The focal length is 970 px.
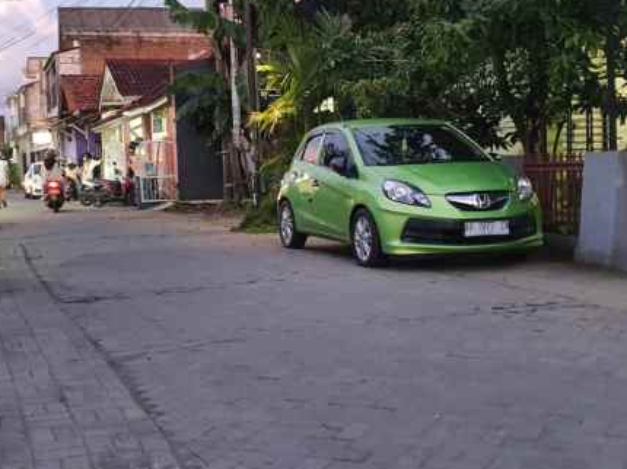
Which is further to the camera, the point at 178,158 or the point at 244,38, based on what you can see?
the point at 178,158

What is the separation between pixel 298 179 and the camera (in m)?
12.8

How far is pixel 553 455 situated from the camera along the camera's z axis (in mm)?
4275

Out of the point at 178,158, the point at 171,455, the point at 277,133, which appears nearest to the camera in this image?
the point at 171,455

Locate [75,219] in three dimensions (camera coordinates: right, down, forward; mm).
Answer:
(-5928, -380, 23687)

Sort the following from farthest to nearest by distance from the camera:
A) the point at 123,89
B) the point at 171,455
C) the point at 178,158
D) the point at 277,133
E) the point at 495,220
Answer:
1. the point at 123,89
2. the point at 178,158
3. the point at 277,133
4. the point at 495,220
5. the point at 171,455

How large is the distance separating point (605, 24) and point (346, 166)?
325cm

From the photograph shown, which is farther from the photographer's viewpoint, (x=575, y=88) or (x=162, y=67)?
(x=162, y=67)

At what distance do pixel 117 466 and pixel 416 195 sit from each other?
6354 mm

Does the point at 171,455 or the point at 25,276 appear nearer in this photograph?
the point at 171,455

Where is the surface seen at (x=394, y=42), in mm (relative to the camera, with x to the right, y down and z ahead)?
(1129, -2693, 13590)

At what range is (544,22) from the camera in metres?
10.5

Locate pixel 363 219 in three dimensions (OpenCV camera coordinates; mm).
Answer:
(551, -172, 10763)

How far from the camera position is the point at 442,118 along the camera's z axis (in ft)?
45.9

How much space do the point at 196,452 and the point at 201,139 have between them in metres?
22.7

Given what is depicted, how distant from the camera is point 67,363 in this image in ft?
20.9

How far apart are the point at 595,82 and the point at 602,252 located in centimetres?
228

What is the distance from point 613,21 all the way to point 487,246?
2.94 m

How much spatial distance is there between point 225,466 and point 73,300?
5.27 m

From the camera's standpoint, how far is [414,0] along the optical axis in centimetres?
1191

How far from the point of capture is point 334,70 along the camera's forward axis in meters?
13.9

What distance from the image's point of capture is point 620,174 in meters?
9.82

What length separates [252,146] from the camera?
66.9 ft
